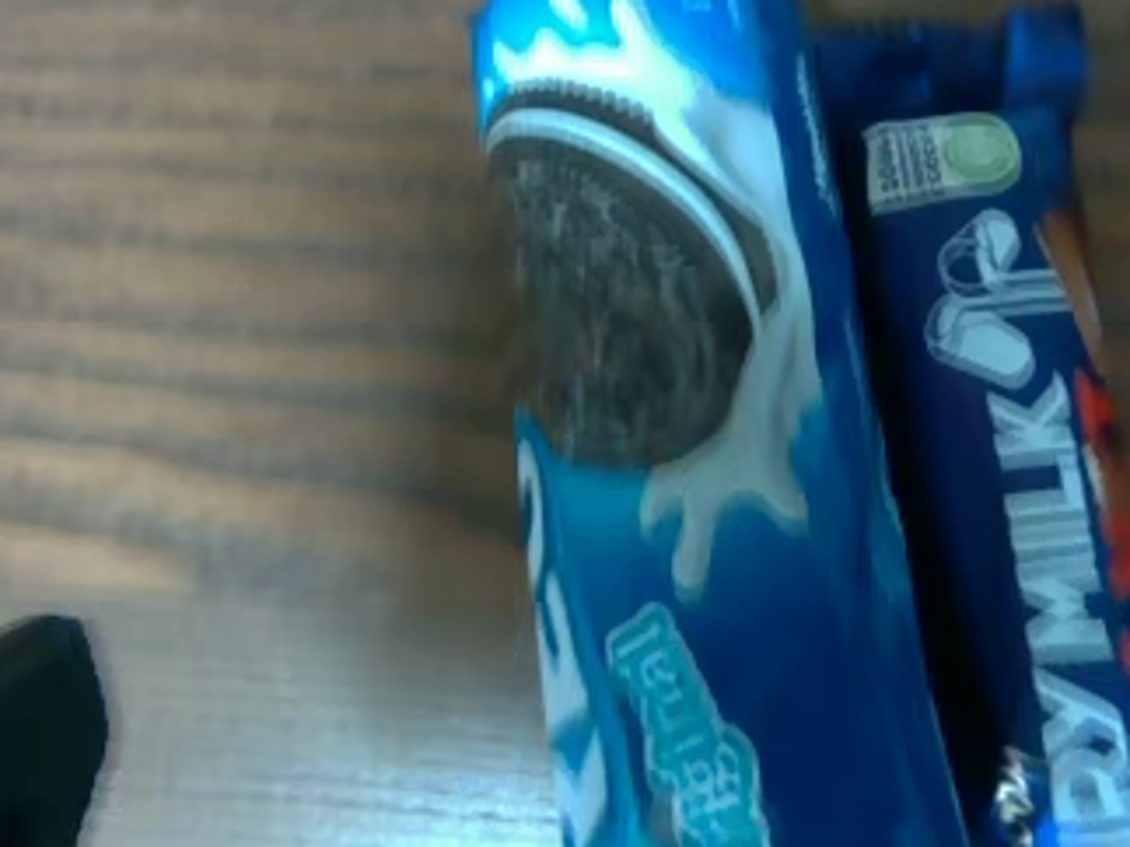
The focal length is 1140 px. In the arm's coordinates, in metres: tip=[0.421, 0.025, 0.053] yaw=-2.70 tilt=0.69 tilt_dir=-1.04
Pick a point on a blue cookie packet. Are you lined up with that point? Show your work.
Blue cookie packet: at (753, 792)
Where the gripper would land, going straight down: (641, 660)
Gap right in the picture ~ 0.012 m
Gap up in the picture ~ -0.012 m
Picture right, in the arm's axes = (cos(yaw), sin(yaw)) = (cos(-2.70), sin(-2.70)) = (-0.904, -0.427)
Picture up, in the arm's axes = (-sin(yaw), cos(yaw)) = (0.427, -0.904)
Move = gap right * picture right + gap up * picture up = 0.012 * (-0.904, -0.427) + (-0.012) * (0.427, -0.904) = (-0.016, 0.006) m
Goal = tip + move = (0.421, 0.025) + (-0.016, 0.006) = (0.405, 0.031) m
Distance to move = sqrt((-0.016)**2 + 0.006**2) = 0.017 m
Lined up (within 0.02 m)? 0.017 < 0.02, so yes
